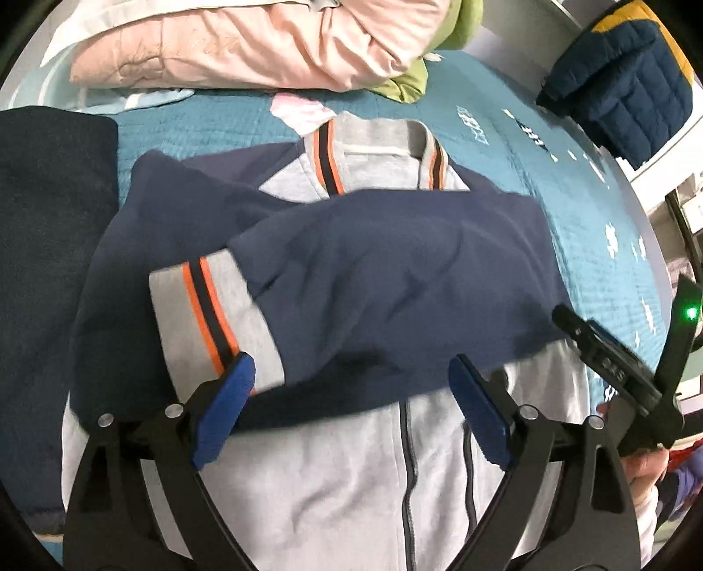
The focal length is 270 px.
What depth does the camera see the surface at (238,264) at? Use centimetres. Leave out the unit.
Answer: 14.3
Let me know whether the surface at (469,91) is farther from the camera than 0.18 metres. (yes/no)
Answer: yes
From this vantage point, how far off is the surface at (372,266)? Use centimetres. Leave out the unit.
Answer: 16.5
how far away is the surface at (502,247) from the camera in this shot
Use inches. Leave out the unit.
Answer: 8.9
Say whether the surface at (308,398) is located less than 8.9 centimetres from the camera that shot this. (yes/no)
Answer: no
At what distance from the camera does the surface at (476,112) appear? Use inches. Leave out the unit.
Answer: 14.7
